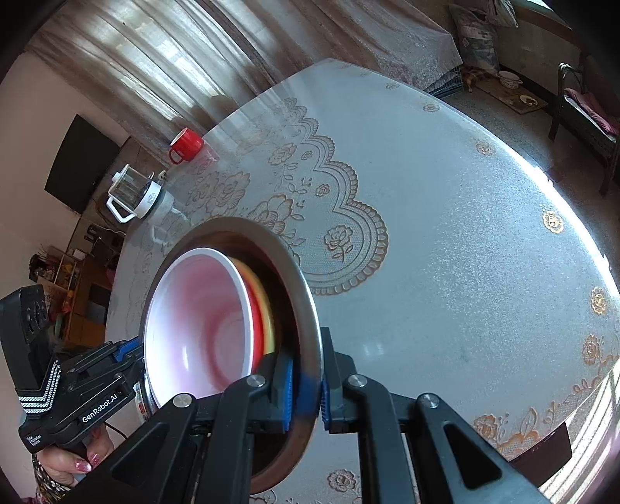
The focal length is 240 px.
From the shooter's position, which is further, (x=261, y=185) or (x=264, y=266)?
(x=261, y=185)

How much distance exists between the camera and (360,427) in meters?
0.064

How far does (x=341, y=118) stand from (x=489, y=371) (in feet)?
1.352

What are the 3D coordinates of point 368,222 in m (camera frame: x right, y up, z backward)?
(0.067, 0.050, -0.243)

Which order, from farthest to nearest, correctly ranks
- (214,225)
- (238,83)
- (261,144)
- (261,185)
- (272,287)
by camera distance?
(238,83) > (261,144) > (261,185) > (214,225) > (272,287)

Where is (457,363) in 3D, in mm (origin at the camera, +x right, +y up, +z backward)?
(121, -73, -150)

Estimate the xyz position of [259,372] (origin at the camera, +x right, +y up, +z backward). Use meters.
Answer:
(-0.018, -0.040, -0.086)

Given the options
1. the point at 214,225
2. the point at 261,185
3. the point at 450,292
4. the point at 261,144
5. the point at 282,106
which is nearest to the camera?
the point at 214,225

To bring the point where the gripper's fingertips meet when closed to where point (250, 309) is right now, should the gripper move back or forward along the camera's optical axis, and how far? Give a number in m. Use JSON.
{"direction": "back", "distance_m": 0.019}

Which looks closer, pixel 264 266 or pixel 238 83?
pixel 264 266

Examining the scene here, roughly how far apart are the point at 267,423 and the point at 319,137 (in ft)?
1.292

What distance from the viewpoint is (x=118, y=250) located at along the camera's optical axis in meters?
2.079

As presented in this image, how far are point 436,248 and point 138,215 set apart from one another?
821mm

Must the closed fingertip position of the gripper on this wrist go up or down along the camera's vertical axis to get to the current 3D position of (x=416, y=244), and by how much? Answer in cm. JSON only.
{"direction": "up", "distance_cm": 6.1}

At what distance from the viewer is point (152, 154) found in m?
1.532

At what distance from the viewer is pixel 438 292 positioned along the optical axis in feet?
0.593

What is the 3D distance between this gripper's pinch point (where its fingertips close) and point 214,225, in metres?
0.091

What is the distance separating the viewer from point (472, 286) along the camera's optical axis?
0.547 feet

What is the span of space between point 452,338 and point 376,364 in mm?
67

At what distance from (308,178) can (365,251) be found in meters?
0.151

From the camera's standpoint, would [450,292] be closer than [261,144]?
Yes

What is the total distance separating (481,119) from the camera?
1066mm

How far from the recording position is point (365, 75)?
0.391m

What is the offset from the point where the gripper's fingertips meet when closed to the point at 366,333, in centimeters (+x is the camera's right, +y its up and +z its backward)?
(5.2, -1.8, -6.9)

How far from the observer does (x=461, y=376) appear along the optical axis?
0.144m

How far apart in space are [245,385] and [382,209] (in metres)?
0.222

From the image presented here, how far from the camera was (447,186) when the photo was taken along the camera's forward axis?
212 mm
